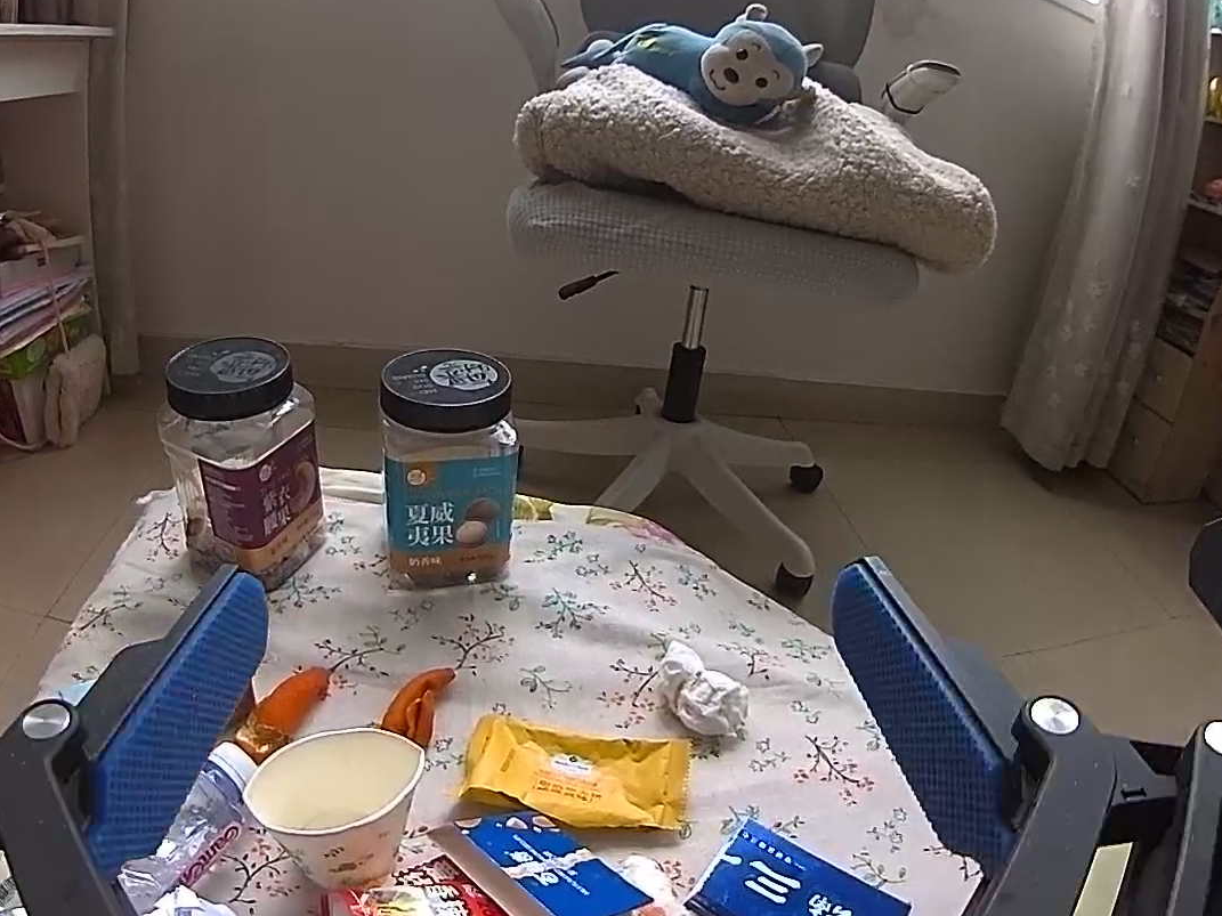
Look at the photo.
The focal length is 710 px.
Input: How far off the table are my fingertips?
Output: The tips are 27.1 cm up.
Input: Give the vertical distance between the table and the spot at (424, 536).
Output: Its height is 5.0 cm.
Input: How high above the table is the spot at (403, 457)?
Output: It's 11.4 cm up.
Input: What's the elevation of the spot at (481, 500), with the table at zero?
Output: It's 7.9 cm up.
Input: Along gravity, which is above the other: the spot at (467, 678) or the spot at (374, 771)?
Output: The spot at (374, 771) is higher.
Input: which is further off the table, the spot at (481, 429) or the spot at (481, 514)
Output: The spot at (481, 429) is higher.
